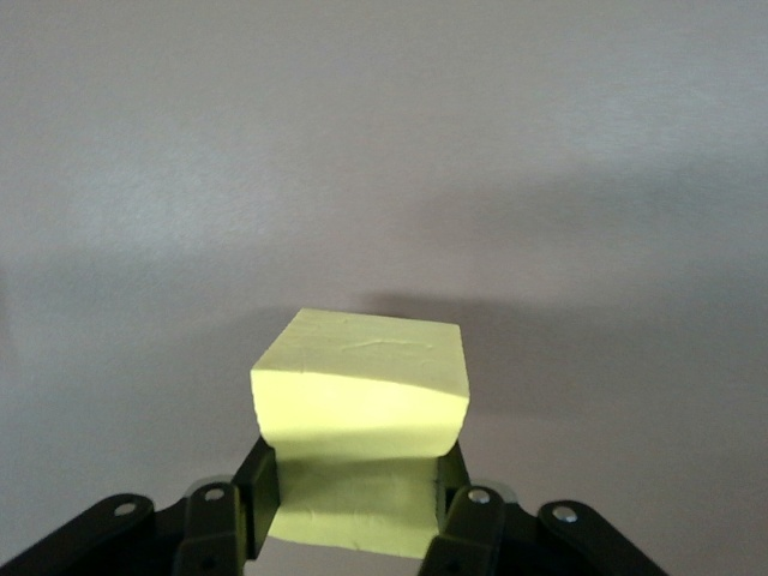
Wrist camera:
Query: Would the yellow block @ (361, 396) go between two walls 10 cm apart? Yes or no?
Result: yes
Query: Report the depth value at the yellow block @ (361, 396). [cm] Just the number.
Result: 13.1
